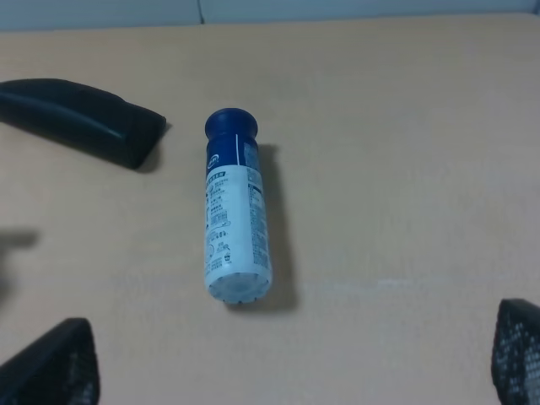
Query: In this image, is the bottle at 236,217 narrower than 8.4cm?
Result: yes
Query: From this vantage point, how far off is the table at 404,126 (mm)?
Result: Approximately 546mm.
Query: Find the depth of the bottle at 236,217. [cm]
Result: Its depth is about 38.7cm.
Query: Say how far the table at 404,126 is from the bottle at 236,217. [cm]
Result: Around 24.9cm.
